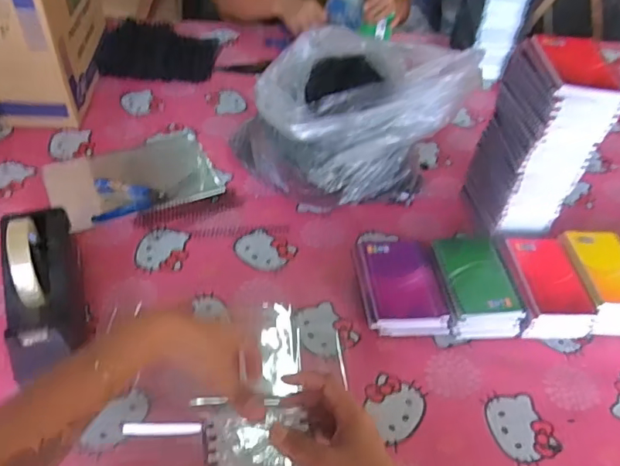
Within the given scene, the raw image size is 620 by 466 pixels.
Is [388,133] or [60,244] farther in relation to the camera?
[388,133]

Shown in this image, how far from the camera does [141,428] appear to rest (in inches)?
22.74

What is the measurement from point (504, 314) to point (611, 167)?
521 mm

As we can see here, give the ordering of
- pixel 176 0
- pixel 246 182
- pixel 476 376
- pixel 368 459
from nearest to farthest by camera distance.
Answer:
pixel 368 459 → pixel 476 376 → pixel 246 182 → pixel 176 0

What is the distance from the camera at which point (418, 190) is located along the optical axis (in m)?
0.89

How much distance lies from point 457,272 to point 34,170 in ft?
2.27

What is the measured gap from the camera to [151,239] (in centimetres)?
77.3

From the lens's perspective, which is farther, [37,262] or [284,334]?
[284,334]

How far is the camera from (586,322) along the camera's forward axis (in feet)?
2.23

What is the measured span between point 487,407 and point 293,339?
25.1cm

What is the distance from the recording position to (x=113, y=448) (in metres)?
0.56

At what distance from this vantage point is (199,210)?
2.696 ft

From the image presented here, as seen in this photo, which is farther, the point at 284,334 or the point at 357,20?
the point at 357,20

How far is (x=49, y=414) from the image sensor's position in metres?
0.34

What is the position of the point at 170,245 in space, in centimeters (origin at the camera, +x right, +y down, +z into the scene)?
(-20.6, 1.9, 76.9)

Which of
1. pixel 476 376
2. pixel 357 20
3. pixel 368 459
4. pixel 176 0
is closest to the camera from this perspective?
pixel 368 459

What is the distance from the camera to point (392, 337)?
68.3 cm

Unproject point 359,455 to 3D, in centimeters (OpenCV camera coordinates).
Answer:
(4.0, 17.7, 41.6)

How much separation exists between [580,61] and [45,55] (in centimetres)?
79.5

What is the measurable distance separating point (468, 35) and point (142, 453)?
3.484 feet

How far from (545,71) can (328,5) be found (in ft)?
2.12

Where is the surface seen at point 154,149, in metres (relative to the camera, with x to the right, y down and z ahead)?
(-0.278, -0.150, 0.932)

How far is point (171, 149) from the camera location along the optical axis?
0.93m
